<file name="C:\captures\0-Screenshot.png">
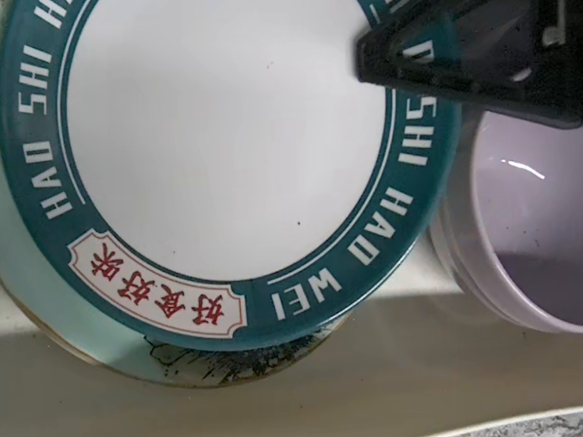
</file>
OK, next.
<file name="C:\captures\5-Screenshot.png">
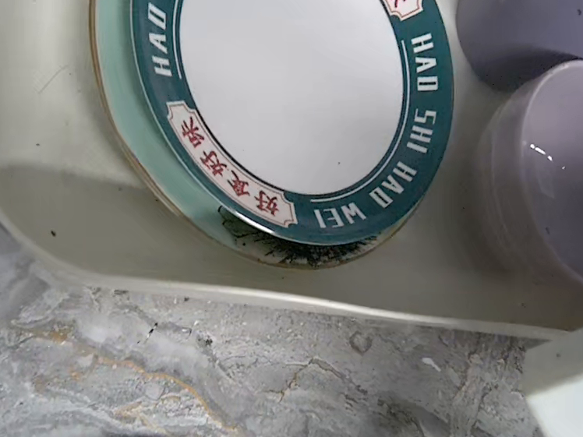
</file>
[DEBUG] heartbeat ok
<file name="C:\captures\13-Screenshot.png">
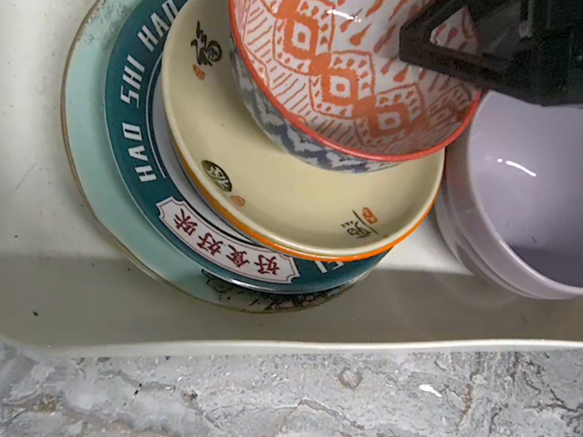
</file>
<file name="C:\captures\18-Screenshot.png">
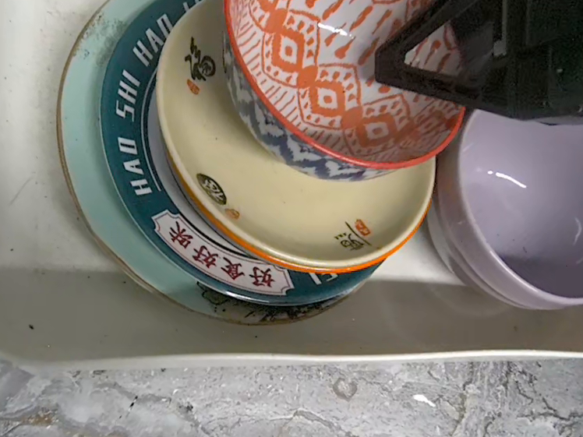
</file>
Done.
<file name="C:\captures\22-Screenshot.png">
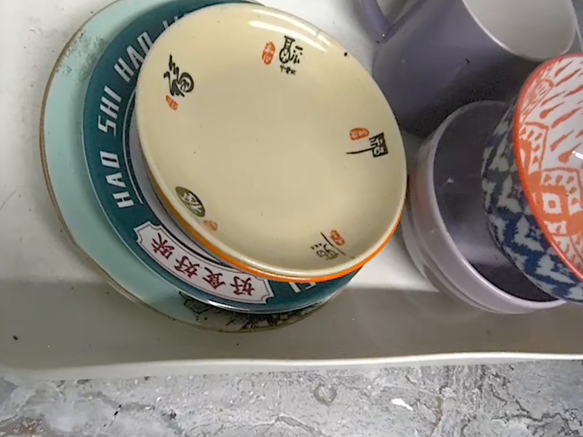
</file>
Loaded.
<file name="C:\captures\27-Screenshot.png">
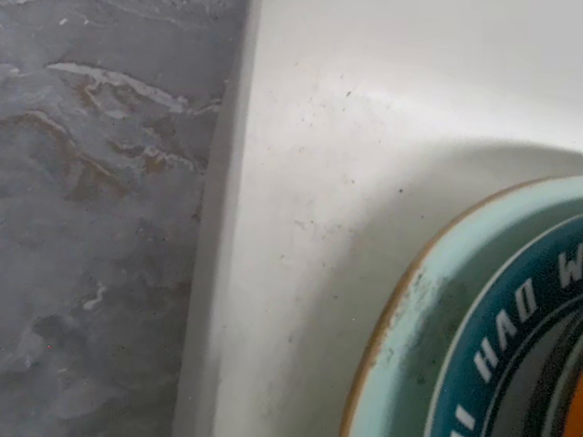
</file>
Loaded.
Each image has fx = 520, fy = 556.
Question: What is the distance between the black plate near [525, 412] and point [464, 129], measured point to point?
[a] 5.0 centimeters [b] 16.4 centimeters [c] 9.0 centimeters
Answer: c

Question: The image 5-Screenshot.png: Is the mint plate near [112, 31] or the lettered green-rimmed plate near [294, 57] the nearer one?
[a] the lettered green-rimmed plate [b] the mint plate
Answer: b

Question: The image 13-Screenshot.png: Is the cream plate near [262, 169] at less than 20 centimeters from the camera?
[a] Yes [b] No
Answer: b

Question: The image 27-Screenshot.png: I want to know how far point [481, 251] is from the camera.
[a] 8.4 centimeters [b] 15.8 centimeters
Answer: b

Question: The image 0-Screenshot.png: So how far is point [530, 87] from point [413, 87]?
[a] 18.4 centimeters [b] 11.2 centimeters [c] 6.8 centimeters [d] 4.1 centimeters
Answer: d

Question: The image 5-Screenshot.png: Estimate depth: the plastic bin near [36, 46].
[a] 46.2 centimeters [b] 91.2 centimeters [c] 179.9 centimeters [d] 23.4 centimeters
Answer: d

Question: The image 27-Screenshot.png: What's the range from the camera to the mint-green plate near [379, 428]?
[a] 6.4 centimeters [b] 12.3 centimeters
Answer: b

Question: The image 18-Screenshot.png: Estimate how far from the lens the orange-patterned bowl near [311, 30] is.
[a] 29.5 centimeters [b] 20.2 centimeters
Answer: a

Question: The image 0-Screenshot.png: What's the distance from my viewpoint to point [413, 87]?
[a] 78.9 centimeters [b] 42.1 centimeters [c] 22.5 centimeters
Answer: c

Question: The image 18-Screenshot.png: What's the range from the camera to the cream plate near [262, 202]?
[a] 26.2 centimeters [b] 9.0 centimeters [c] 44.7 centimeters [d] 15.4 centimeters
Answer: a

